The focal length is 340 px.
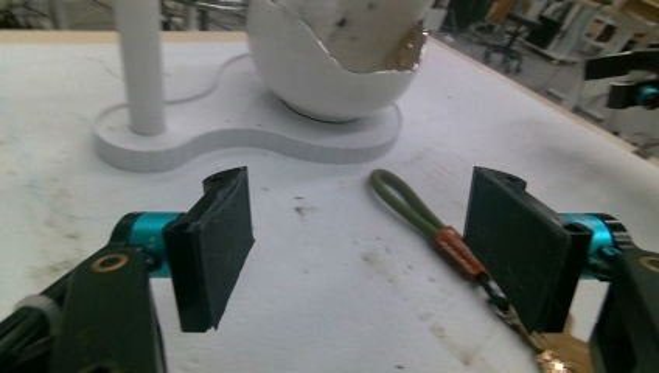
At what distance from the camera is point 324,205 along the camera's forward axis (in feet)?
0.718

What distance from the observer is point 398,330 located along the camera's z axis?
16.7 centimetres

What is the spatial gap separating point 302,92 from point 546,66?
415.5 centimetres

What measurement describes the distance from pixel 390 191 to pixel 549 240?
0.174 metres

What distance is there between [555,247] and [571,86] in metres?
3.924

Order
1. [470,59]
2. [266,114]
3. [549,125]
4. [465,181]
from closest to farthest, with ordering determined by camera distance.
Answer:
[266,114] → [465,181] → [549,125] → [470,59]

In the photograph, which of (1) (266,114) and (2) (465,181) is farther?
(2) (465,181)

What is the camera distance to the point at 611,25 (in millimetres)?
3362

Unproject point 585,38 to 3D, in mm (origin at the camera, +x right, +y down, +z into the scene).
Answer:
(2644, -1539, 3463)

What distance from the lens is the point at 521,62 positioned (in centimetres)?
333.5

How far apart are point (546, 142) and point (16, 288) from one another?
0.479 metres

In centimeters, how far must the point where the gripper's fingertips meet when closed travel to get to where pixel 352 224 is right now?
10.1

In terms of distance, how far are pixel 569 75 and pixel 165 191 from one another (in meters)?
4.291

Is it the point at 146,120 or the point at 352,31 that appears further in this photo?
the point at 352,31

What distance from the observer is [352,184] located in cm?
24.4

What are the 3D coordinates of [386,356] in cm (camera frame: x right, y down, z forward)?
(2.6, 7.9, 15.5)

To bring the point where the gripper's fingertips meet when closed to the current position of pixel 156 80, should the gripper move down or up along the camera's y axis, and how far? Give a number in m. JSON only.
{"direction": "up", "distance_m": 0.068}

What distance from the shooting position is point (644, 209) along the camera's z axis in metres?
0.340

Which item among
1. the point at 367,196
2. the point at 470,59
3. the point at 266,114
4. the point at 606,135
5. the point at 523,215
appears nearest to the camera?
the point at 523,215

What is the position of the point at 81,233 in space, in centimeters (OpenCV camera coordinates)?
(-11.9, 2.3, 16.0)

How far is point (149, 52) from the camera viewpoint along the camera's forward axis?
0.589 feet

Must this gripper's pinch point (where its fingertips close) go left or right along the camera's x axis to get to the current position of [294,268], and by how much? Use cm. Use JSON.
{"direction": "left", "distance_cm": 2.8}

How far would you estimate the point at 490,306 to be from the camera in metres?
0.193

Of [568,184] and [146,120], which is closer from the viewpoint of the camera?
[146,120]

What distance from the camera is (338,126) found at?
27.2 cm

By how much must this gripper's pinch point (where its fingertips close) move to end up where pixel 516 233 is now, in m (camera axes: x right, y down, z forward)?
(0.038, 0.005, -0.028)
